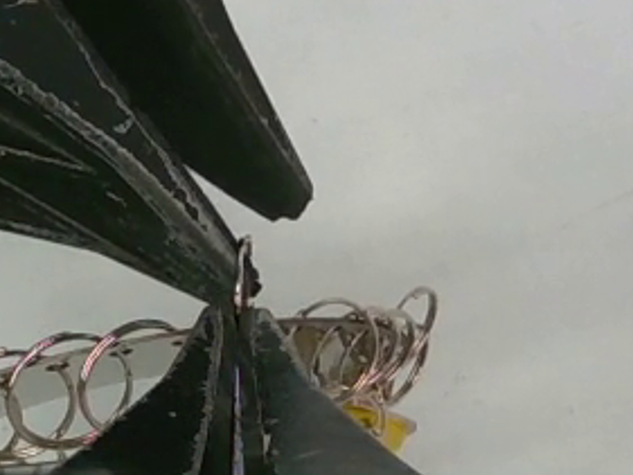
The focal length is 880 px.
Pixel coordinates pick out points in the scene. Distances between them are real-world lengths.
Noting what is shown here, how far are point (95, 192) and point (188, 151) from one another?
2.4 cm

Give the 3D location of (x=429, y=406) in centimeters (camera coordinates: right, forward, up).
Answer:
(5.0, 40.1, -7.6)

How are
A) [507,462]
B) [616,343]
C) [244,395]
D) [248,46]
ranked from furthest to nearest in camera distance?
[248,46] → [616,343] → [507,462] → [244,395]

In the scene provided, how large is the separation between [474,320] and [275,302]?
0.314 ft

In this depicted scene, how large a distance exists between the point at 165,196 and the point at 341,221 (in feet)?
0.98

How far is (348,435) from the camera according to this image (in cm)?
9.2

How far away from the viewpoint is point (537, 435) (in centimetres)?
40.4

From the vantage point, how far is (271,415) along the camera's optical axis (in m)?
0.10

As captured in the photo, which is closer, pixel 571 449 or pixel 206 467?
pixel 206 467

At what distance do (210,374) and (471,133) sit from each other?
1.292ft

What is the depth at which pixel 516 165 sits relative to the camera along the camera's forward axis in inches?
18.89

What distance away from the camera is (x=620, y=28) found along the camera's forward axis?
0.55m

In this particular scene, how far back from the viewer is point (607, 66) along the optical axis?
531 mm

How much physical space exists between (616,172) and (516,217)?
0.231 feet

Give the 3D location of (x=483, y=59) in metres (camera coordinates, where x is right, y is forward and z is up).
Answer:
(0.095, 0.513, 0.102)

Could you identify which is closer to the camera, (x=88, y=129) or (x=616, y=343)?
(x=88, y=129)

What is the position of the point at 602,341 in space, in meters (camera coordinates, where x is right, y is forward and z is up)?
(0.137, 0.436, -0.050)

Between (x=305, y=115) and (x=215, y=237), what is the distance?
0.32 metres

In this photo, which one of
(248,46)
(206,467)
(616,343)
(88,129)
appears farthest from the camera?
(248,46)

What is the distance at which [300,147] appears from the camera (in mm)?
457

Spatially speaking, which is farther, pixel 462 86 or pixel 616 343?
pixel 462 86

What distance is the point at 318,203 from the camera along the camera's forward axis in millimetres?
442

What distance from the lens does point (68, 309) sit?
386 mm
